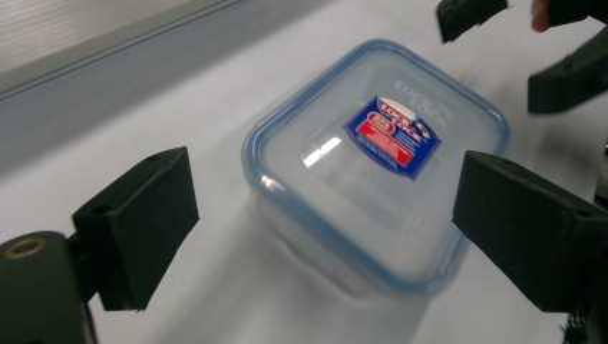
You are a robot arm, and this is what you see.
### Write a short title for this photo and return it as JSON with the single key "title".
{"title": "Clear Plastic Box Between Black Gripper Fingers"}

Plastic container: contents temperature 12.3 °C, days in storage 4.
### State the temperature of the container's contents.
The container's contents are at 12.3 °C.

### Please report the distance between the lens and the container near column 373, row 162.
The distance between the camera and the container near column 373, row 162 comes out to 12.8 centimetres.

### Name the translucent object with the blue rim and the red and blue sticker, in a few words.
A plastic food container

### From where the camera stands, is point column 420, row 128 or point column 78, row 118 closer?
Out of point column 420, row 128 and point column 78, row 118, closest to the camera is point column 420, row 128.

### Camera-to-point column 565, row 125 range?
The distance between the lens and point column 565, row 125 is 26.3 centimetres.

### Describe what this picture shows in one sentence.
A translucent plastic food container with a blue-rimmed lid and a red and blue label sits on a white surface, with black gripper fingers on either side.

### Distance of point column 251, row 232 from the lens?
The range from the camera to point column 251, row 232 is 15.5 centimetres.

